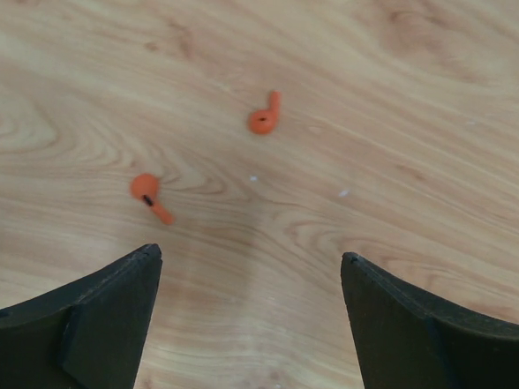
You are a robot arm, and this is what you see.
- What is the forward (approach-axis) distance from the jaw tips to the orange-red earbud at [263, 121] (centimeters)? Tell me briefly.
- About 10.2 cm along the axis.
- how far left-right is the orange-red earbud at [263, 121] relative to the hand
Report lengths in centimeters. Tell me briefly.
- Approximately 0.7 cm to the right.
